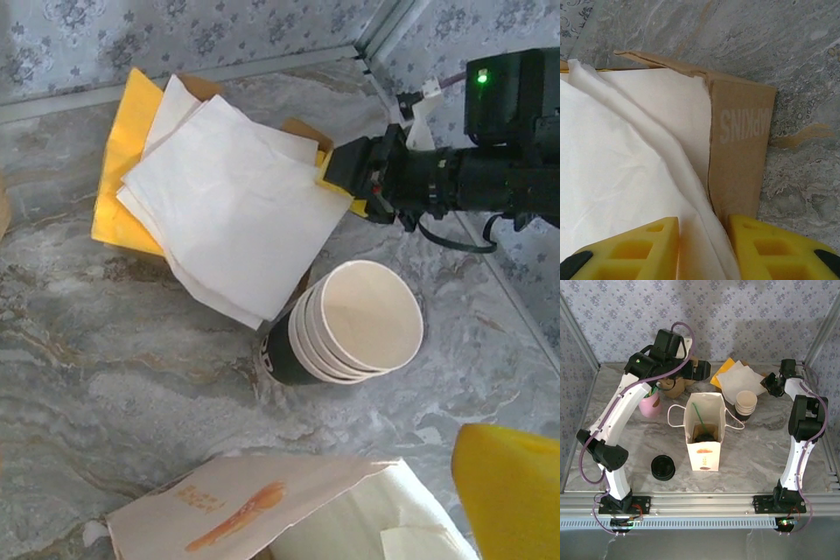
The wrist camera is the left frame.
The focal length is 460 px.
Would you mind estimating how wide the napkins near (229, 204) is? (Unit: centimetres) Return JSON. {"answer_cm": 19.6}
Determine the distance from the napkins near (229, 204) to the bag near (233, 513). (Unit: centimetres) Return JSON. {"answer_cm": 32.8}
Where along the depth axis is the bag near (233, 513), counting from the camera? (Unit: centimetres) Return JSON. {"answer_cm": 21.3}
